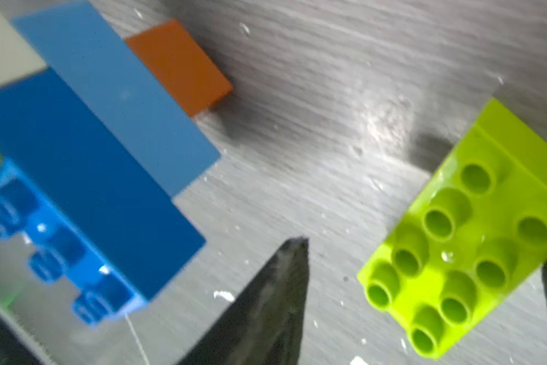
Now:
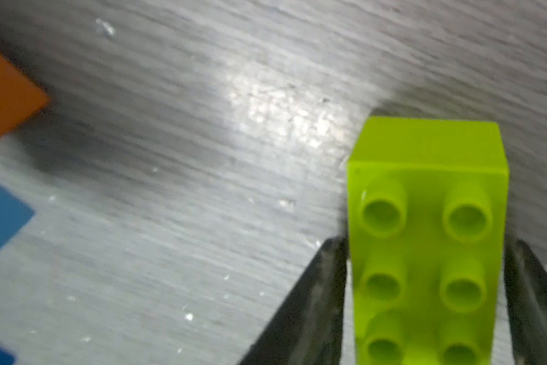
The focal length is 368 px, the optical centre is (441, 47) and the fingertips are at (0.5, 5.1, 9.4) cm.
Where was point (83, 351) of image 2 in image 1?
[246, 271]
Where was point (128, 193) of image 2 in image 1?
[272, 151]
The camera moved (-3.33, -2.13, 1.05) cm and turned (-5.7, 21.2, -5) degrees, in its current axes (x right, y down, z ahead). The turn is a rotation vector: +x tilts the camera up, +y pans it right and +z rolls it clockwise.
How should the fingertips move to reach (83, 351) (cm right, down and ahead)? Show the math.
Same point in image 1: (246, 271)
Lens distortion: small
Without the rotation = (246, 271) rotated by (5.7, -21.2, 5) degrees = (13, 261)
Parallax in y = 261 − 351 = -90 px
Pixels from centre = 261 − 47 = 214 px
Depth = (focal length × move down − pixels from centre × move ahead) ÷ parallax = (368 × (-2.13) − 214 × 1.05) ÷ (-90) = (-783.84 − 224.7) ÷ (-90) = -1008.54 ÷ (-90) = 11.2 cm
Right of the camera ≈ -10.9 cm
Down from the camera ≈ 8.7 cm
Offset = (right, down, depth) − fingertips = (-10.9, 8.7, 11.2) − (0.5, 5.1, 9.4) = (-11.4, 3.6, 1.8) cm
Between the fingers? no
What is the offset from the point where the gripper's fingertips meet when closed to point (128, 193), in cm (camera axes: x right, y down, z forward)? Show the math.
Same point in image 1: (272, 151)
Lens distortion: small
Without the rotation = (272, 151) rotated by (5.7, -21.2, 5) degrees = (59, 111)
Parallax in y = 111 − 193 = -82 px
Pixels from centre = 111 − 47 = 64 px
Depth = (focal length × move down − pixels from centre × move ahead) ÷ parallax = (368 × (-2.13) − 64 × 1.05) ÷ (-82) = (-783.84 − 67.2) ÷ (-82) = -851.04 ÷ (-82) = 10.4 cm
Right of the camera ≈ -8.9 cm
Down from the camera ≈ 3.9 cm
Offset = (right, down, depth) − fingertips = (-8.9, 3.9, 10.4) − (0.5, 5.1, 9.4) = (-9.4, -1.2, 1.0) cm
Between the fingers? no
